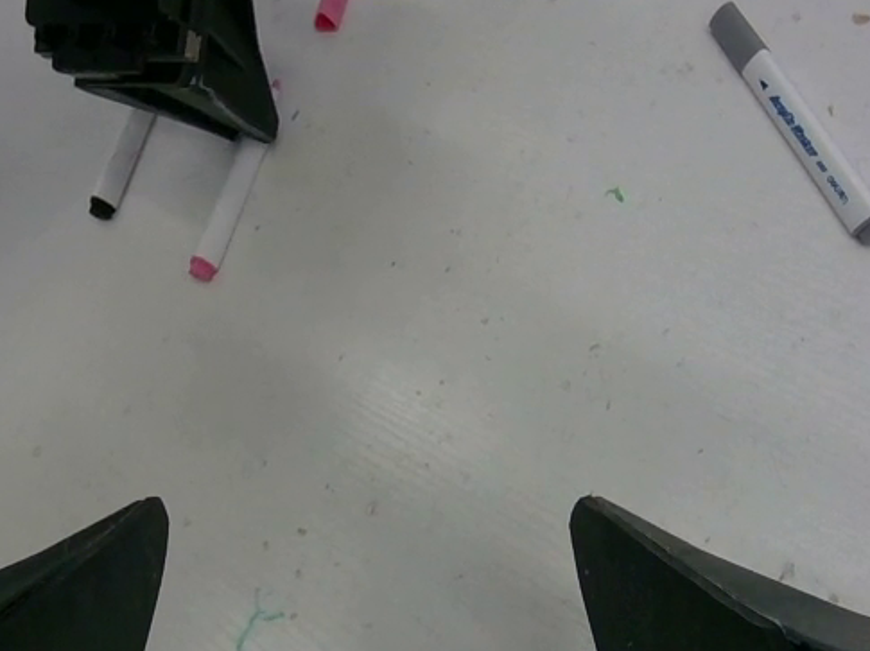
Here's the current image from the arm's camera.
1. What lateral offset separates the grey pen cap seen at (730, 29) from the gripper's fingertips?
15.3 cm right.
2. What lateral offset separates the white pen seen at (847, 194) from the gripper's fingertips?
17.9 cm right.
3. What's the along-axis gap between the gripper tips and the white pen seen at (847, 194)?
~14.6 cm.
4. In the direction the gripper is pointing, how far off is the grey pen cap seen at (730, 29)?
~23.1 cm.
